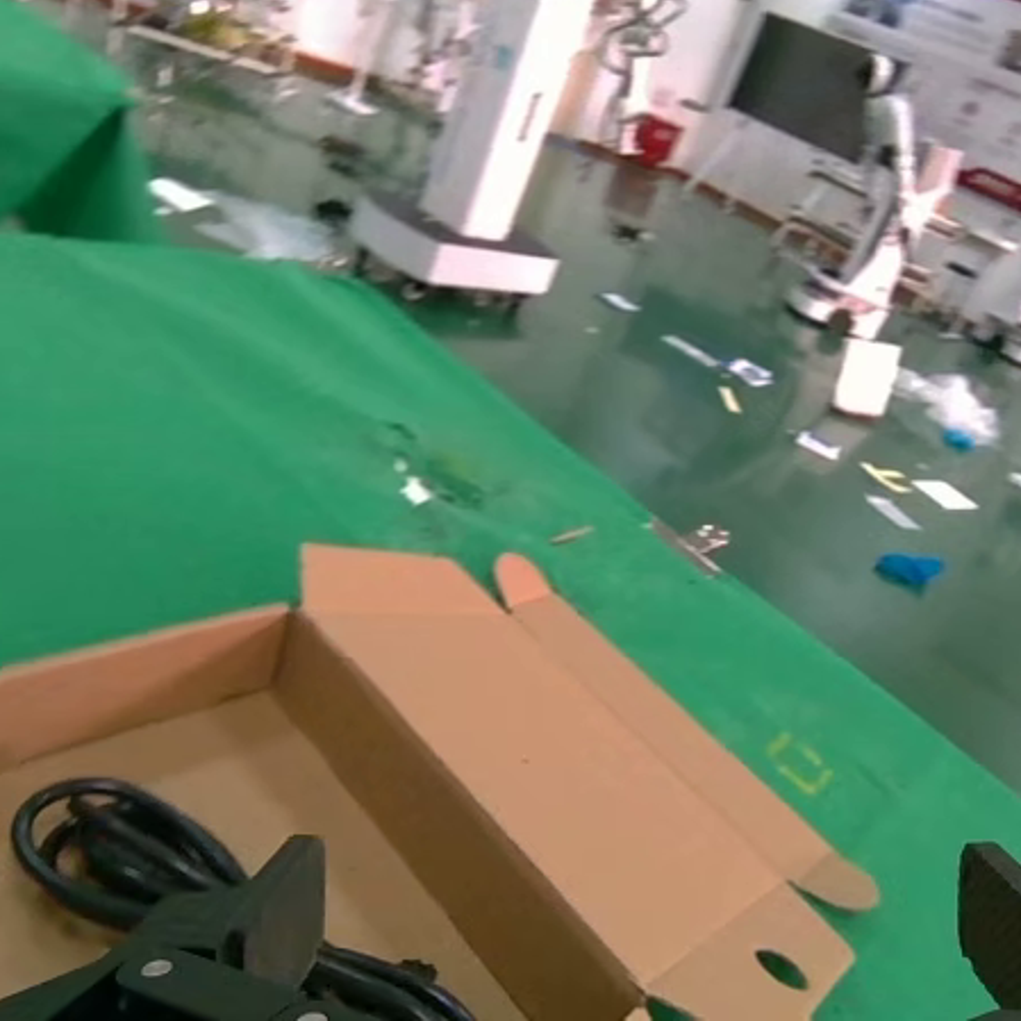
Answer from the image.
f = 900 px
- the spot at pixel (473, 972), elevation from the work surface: 0 mm
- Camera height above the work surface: 335 mm
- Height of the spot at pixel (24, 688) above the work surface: 42 mm
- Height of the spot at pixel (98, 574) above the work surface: 0 mm
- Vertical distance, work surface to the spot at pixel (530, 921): 36 mm
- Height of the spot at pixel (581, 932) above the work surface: 53 mm
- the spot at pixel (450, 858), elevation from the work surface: 23 mm
